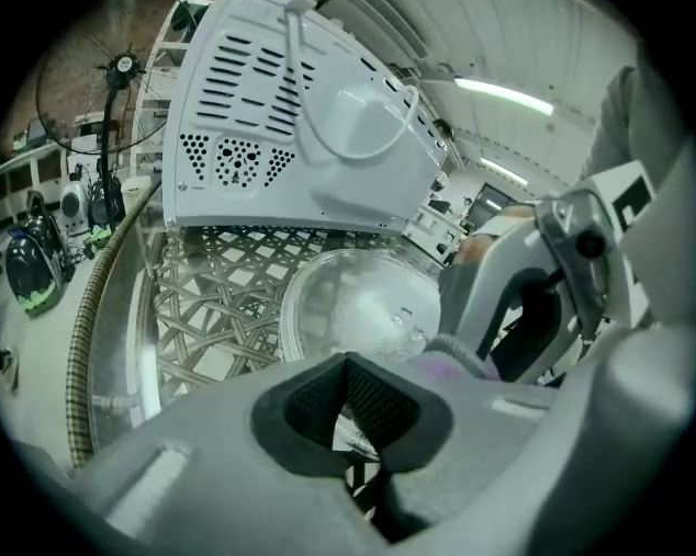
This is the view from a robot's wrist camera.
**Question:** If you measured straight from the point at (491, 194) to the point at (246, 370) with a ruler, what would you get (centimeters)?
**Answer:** It's about 591.4 cm.

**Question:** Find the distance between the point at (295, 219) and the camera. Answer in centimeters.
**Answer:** The point at (295, 219) sits about 21.0 cm away.

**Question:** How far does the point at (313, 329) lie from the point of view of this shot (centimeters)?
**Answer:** Somewhere near 14.2 cm.

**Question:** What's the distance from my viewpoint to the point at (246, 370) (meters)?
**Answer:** Its depth is about 0.095 m.

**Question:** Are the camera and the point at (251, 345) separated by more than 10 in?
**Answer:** No.

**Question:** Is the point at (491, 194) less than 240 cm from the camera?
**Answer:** No.

